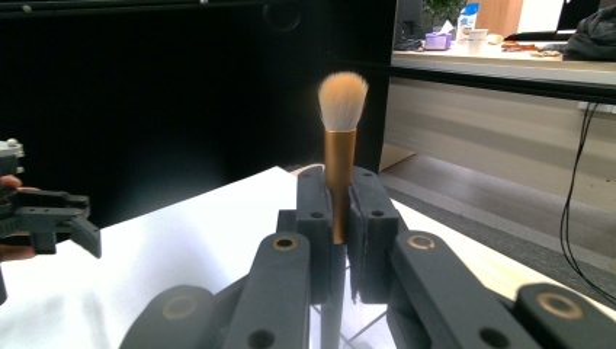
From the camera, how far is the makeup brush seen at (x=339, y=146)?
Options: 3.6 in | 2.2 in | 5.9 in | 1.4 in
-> 3.6 in
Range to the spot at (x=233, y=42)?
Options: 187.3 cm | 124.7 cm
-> 124.7 cm
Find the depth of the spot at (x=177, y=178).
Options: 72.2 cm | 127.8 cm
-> 127.8 cm
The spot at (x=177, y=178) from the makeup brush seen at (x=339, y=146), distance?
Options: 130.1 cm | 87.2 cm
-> 130.1 cm
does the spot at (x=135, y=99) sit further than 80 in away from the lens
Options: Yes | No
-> No
